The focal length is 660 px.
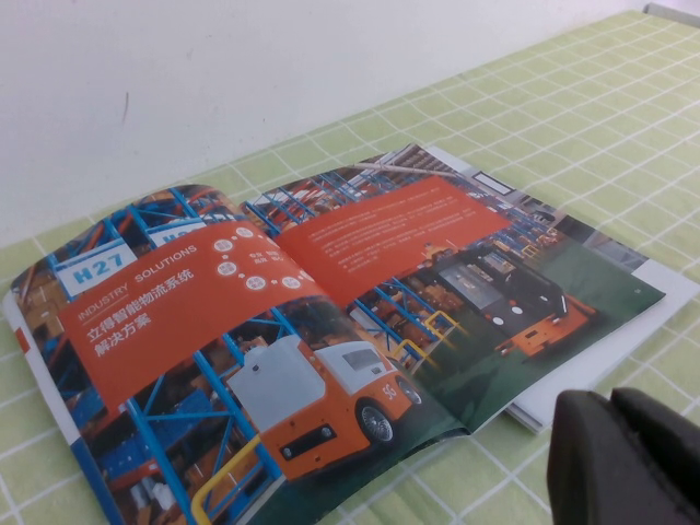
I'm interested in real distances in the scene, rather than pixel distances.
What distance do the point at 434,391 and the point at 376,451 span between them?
0.075 m

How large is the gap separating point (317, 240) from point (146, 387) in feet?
0.679

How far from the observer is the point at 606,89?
89.4cm

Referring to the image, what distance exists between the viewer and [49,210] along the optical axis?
1.833ft

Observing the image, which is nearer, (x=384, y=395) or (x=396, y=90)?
(x=384, y=395)

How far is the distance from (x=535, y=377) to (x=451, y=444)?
7.9 centimetres

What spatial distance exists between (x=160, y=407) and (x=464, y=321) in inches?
8.81

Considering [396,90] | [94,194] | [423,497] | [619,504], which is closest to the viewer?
[619,504]

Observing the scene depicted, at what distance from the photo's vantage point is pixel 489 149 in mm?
749

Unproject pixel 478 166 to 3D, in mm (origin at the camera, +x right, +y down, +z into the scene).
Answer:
(143, -114, 715)

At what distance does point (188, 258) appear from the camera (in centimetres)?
47.4

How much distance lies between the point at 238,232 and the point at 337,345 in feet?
0.439

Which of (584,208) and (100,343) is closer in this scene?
(100,343)

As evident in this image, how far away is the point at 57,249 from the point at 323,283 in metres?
0.198

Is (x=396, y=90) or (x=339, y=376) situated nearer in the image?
(x=339, y=376)

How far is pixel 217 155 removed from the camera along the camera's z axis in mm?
659

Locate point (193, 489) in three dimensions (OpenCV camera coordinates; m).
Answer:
(-0.083, 0.119, 0.361)

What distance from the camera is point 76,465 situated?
1.285 ft

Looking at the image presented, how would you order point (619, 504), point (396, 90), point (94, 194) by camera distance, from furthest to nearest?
point (396, 90), point (94, 194), point (619, 504)

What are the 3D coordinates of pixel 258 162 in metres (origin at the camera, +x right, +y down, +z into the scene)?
(-0.092, -0.115, 0.696)

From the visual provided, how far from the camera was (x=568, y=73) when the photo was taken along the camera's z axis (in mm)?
934

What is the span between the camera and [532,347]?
0.472m

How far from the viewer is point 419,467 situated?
404 mm
